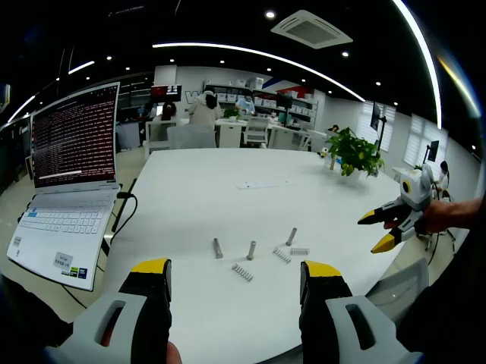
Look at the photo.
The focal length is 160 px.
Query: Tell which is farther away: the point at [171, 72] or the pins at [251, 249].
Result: The point at [171, 72].
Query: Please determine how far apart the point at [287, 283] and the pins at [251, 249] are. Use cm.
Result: 11.6 cm.
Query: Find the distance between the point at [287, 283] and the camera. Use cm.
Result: 30.0 cm.
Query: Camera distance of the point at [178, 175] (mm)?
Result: 712 mm.
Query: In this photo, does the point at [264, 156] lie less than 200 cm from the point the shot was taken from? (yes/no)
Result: Yes.
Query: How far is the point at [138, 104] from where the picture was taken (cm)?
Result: 426.2 cm.
